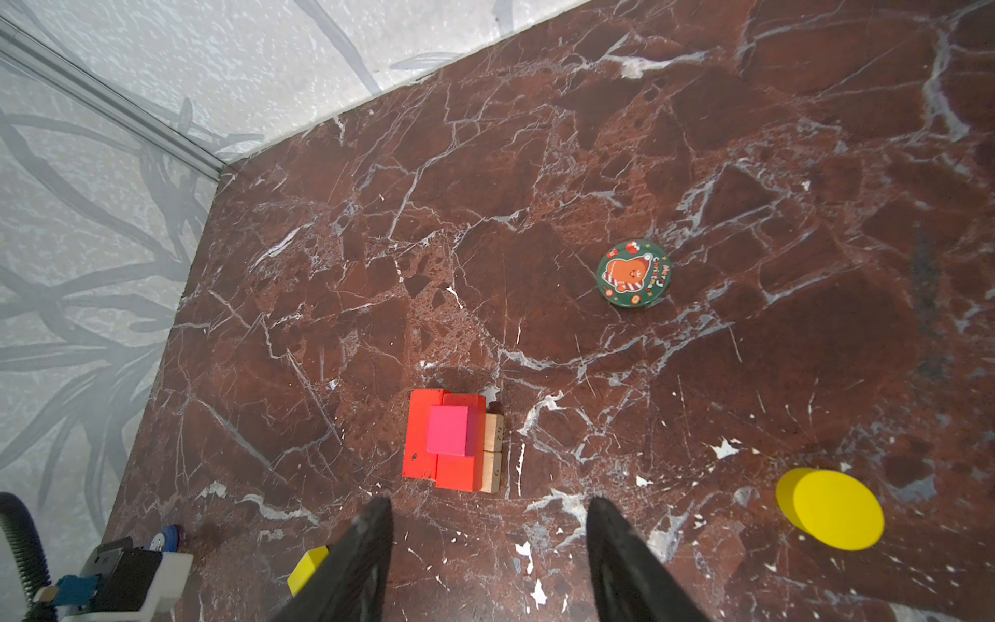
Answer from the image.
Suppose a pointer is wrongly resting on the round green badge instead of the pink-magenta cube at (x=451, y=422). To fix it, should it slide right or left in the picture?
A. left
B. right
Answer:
A.
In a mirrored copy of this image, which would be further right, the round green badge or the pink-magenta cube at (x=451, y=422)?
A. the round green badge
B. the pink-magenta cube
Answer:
B.
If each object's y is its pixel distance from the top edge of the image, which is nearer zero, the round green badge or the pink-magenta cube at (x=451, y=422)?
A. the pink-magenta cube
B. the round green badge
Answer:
B.
